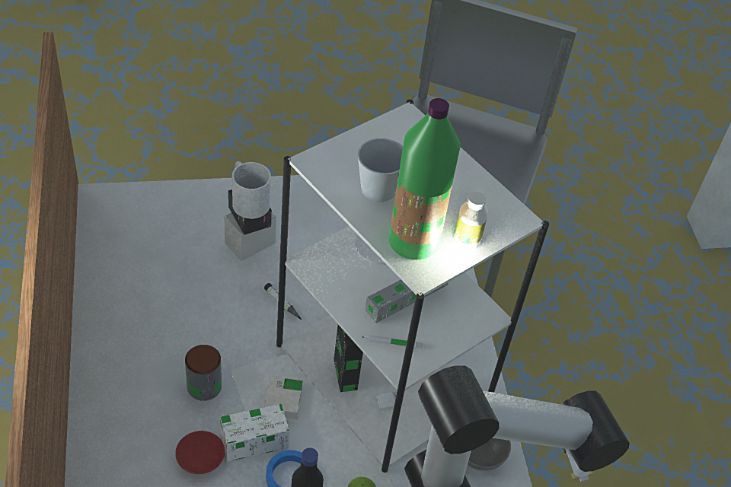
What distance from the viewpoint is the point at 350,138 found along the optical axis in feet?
6.465

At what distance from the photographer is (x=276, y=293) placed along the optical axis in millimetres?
2434

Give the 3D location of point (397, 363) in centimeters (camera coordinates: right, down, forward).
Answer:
(6.0, 22.7, 199.7)

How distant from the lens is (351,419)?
2.242 metres

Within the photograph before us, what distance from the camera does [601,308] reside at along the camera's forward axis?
339.2cm

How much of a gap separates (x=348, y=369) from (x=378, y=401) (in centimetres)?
10.9

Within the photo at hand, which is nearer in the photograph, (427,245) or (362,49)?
(427,245)

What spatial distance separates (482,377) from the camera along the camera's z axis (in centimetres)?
235.4

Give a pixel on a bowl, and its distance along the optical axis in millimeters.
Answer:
(199, 452), 2166 millimeters

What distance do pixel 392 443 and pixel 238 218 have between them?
0.666 m

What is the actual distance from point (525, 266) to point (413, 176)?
1.895m

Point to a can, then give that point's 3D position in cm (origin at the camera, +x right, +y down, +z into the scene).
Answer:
(203, 372), at (-33.3, 26.5, 217.0)

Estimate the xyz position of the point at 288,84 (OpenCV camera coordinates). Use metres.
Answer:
(-0.291, -0.600, 3.971)

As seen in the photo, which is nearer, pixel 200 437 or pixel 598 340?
pixel 200 437

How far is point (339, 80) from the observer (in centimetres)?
401.1

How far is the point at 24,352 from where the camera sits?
1.747 m

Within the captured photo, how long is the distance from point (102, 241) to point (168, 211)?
17.9cm

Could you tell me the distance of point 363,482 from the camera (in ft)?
6.834

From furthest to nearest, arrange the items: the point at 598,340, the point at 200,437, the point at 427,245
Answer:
the point at 598,340 → the point at 200,437 → the point at 427,245
